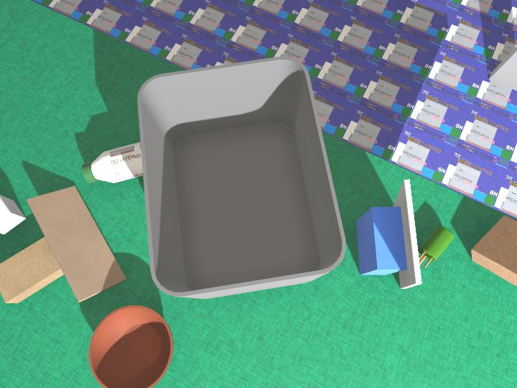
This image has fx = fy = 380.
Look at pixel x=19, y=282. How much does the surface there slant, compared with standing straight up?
roughly 90°
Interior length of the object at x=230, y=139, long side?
roughly 0.258 m
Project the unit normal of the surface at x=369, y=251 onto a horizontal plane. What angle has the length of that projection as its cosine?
roughly 0°
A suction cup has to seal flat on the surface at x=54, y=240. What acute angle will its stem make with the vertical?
roughly 33°
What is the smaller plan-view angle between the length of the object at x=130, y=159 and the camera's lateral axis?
roughly 16°
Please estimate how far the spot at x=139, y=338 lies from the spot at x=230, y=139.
roughly 0.330 m
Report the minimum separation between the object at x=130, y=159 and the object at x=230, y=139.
roughly 0.008 m
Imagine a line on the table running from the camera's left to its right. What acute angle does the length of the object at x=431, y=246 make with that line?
roughly 47°
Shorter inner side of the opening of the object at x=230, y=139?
roughly 0.201 m
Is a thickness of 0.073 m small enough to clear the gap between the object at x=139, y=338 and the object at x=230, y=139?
no
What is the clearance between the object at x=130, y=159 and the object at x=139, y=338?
roughly 0.189 m
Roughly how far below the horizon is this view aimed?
roughly 74°
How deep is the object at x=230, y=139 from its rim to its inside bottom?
roughly 0.168 m
